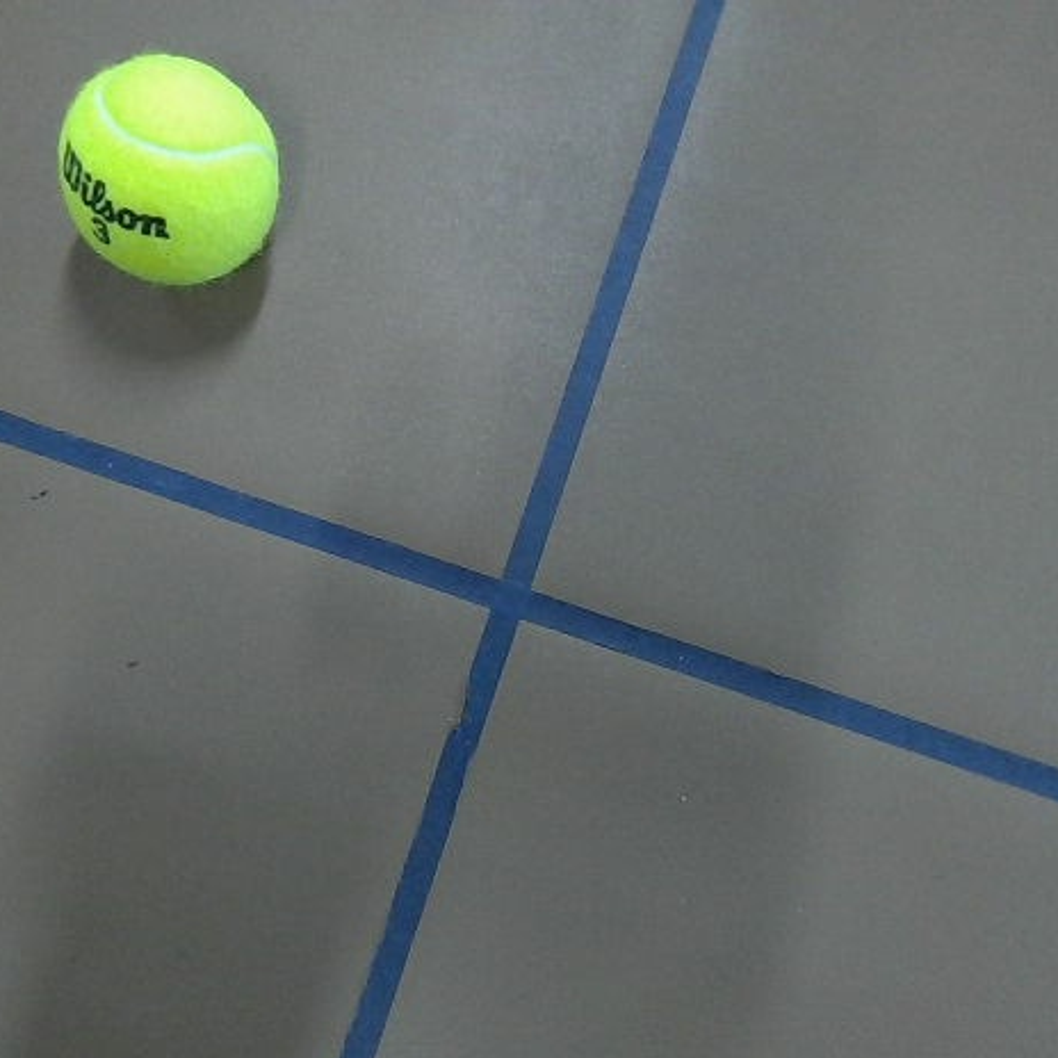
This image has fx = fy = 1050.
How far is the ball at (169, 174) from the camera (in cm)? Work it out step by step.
Physical span ≈ 6.6 cm
Endpoints: (169, 55), (169, 283)
Apparent span = 283 − 55 = 228 px
Distance = focal length × physical span / apparent span = 1050 × 6.6 / 228 = 30.4 cm
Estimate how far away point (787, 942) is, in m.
0.33
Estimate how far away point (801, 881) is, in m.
0.34
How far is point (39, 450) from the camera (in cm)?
35.4
